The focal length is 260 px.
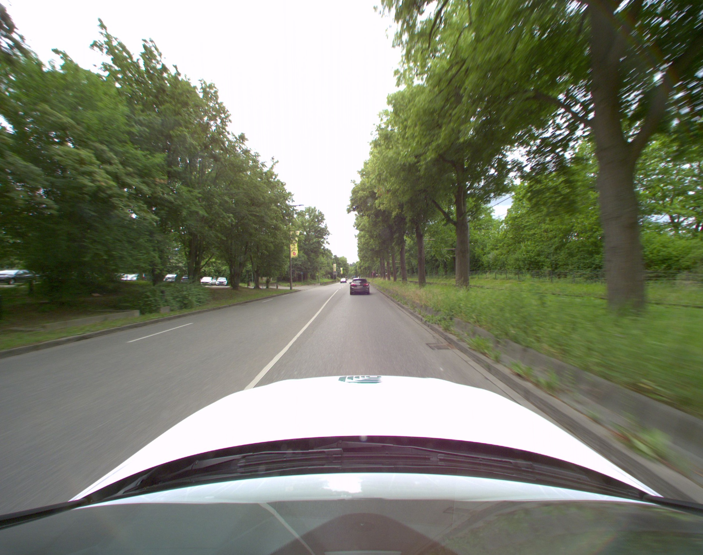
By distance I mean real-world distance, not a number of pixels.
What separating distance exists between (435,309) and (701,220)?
2782 centimetres

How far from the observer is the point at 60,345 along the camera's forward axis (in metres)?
6.96

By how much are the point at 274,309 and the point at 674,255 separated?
2357 cm

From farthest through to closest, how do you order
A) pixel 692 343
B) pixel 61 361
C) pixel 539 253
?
pixel 539 253 > pixel 61 361 > pixel 692 343

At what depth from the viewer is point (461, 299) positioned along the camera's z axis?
23.8 feet

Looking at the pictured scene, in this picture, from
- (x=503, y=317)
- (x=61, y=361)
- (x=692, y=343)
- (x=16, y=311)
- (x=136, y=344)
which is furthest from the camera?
(x=16, y=311)

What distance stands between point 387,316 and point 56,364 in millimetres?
8677

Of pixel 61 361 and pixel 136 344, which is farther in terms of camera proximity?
pixel 136 344

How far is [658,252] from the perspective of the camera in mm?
16690

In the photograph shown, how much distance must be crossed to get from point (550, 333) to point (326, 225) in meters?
60.2

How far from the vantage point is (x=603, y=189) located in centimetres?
471

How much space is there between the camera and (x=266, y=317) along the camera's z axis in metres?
10.7

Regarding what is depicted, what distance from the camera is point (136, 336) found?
25.3 ft

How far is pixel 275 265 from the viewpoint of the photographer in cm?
3316

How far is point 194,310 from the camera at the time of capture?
43.2 feet

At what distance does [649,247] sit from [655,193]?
1110cm

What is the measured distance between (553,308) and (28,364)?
1058 cm

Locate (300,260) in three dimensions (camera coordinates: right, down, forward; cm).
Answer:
(-1191, -321, 5606)

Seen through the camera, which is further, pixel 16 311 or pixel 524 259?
pixel 524 259

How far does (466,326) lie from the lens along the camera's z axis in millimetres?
6266

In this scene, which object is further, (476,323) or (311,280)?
(311,280)

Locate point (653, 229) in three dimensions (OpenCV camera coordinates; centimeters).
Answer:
(2132, -328, 1886)

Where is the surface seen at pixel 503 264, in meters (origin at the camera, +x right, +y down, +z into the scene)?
(19.92, -1.56, 35.72)
